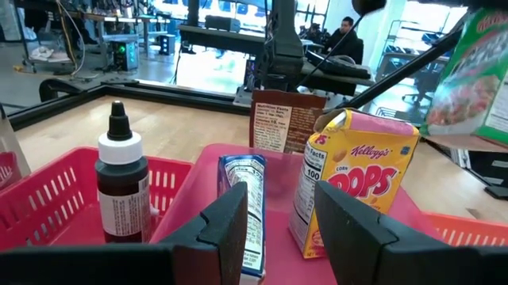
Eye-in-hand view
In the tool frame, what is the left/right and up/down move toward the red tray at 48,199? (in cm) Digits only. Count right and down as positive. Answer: [-17.4, 5.3]
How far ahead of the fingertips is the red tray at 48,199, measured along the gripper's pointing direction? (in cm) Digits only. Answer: 7.6
